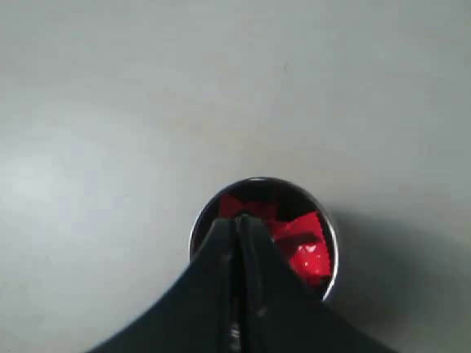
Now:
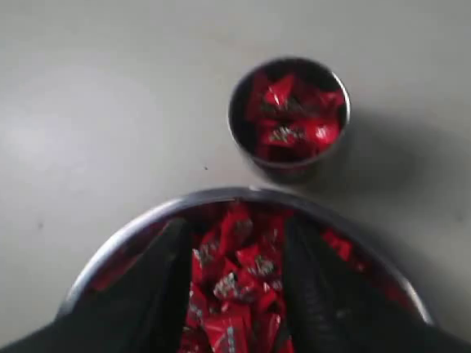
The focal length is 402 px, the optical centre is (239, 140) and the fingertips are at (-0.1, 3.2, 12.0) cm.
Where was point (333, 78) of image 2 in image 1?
[309, 201]
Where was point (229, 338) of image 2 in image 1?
out of view
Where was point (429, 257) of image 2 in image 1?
out of view
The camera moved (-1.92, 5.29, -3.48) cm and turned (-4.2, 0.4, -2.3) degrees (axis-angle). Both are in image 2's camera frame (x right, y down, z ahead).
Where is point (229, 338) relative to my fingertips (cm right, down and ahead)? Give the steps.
Match in image 1: out of view, so can't triangulate
Depth ≈ 23.8 cm
Right of the camera = (x − centre x) × depth ÷ focal length = (229 − 239) × 23.8 ÷ 402 = -0.6 cm
Down from the camera = (y − centre y) × depth ÷ focal length = (338 − 140) × 23.8 ÷ 402 = 11.7 cm
Offset = (right, down, depth) − fingertips = (-0.6, 11.7, 23.8) − (-0.1, 3.2, 12.0) = (-0.5, 8.5, 11.8) cm
Would the fingertips close on that exact spot? no
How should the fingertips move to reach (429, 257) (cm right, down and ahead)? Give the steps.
Match in image 1: out of view, so can't triangulate
Depth ≈ 25.0 cm
Right of the camera = (x − centre x) × depth ÷ focal length = (429 − 239) × 25.0 ÷ 402 = 11.8 cm
Down from the camera = (y − centre y) × depth ÷ focal length = (257 − 140) × 25.0 ÷ 402 = 7.3 cm
Offset = (right, down, depth) − fingertips = (11.8, 7.3, 25.0) − (-0.1, 3.2, 12.0) = (11.9, 4.1, 13.0) cm
Would the fingertips close on that exact spot? no
